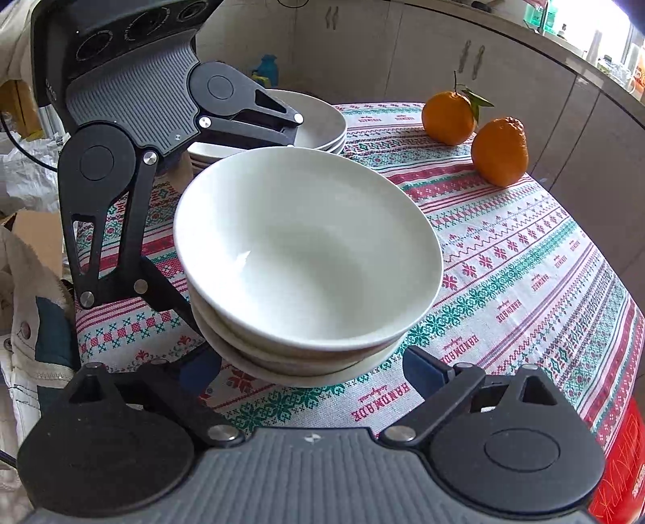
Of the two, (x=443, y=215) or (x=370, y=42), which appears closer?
(x=443, y=215)

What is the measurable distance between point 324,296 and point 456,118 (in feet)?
1.145

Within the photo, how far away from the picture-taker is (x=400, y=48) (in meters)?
0.945

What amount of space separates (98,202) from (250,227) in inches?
2.90

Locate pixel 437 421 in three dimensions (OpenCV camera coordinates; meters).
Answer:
(0.030, 0.034, 0.061)

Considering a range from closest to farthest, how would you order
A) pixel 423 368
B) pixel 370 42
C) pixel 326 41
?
pixel 423 368
pixel 370 42
pixel 326 41

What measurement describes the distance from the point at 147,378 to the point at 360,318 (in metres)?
0.088

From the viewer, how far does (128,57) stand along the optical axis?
0.096 meters

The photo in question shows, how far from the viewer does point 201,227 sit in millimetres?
107

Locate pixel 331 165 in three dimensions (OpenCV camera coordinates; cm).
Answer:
(0.9, -5.4, 14.0)

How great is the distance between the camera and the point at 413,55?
3.011ft

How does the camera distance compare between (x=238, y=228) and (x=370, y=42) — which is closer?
(x=238, y=228)

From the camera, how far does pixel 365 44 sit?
3.510ft

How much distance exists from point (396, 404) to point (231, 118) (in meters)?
0.196

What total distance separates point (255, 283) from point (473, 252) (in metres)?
0.210

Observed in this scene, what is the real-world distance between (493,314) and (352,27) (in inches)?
58.92

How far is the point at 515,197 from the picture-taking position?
0.318m

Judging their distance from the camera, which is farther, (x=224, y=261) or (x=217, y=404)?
(x=217, y=404)

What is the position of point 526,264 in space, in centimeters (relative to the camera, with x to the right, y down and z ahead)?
(21.8, -1.3, 24.9)

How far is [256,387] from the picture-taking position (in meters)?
0.162

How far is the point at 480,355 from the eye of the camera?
0.610ft

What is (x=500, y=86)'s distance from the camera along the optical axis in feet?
2.292

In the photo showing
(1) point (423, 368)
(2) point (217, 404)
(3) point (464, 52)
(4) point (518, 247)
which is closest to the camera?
(1) point (423, 368)
